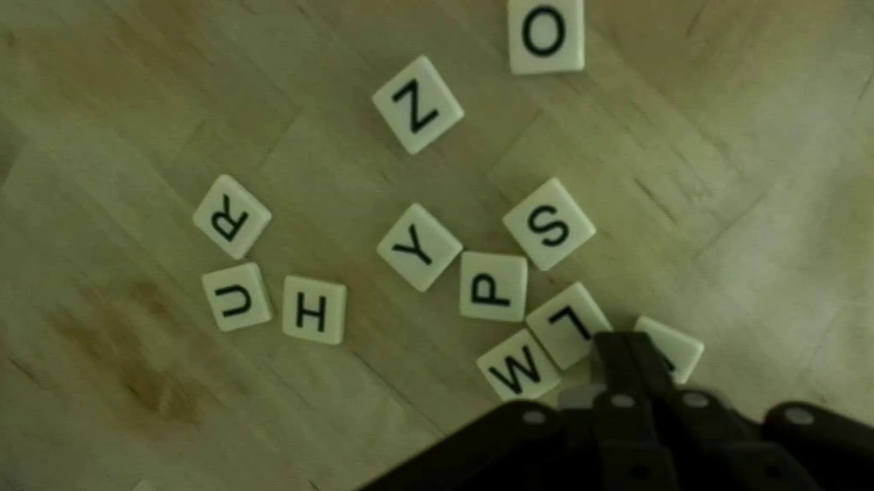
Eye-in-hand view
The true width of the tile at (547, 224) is 18mm.
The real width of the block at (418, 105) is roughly 19mm.
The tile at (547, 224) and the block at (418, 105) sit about 47mm from each other.
